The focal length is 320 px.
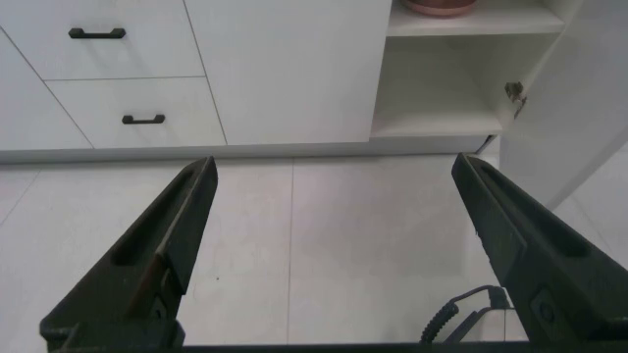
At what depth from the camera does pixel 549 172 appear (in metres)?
0.73

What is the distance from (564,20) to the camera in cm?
65.1

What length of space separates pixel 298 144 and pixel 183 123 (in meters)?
0.31

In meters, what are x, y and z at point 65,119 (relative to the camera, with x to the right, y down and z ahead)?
(-0.608, -0.157, 0.784)

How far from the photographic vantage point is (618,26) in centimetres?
55.3

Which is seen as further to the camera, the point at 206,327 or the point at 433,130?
the point at 433,130

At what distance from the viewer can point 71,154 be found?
0.93 m

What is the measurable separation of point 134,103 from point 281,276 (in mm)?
533

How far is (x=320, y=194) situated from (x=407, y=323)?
388 millimetres

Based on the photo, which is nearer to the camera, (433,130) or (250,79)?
(250,79)

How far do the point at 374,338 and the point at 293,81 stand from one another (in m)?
0.58

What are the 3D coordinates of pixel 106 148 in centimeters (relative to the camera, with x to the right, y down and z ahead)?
(-55.5, -9.2, 86.3)

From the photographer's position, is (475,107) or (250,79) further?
(475,107)

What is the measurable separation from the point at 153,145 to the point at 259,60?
397mm

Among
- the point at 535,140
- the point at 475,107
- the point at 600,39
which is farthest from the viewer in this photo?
the point at 475,107

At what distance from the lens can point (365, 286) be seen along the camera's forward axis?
72.7 centimetres

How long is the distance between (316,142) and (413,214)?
1.066ft

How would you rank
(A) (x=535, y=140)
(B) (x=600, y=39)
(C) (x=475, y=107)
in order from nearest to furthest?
(B) (x=600, y=39) → (A) (x=535, y=140) → (C) (x=475, y=107)

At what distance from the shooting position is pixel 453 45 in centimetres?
106.4

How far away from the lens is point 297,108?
78.3 cm

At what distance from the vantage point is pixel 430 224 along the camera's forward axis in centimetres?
84.0

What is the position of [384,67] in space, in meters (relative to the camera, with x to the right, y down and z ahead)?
(0.241, -0.380, 1.050)

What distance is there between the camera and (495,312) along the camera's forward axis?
66.6 centimetres
